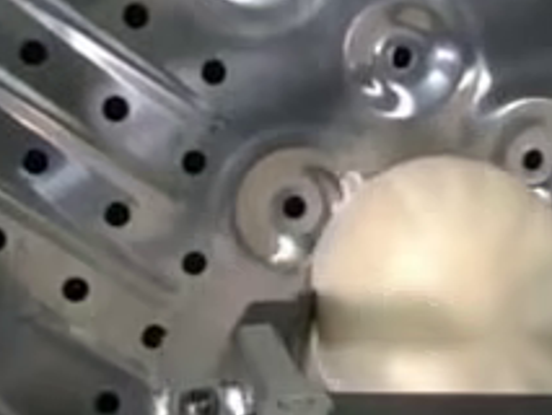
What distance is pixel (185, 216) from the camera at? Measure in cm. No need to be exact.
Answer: 24 centimetres.
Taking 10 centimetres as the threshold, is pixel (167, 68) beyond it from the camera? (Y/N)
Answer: Y.
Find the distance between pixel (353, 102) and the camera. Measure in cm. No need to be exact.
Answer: 23 centimetres.
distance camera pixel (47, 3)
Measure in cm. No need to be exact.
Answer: 22 centimetres.
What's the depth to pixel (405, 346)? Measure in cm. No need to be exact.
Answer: 23 centimetres.
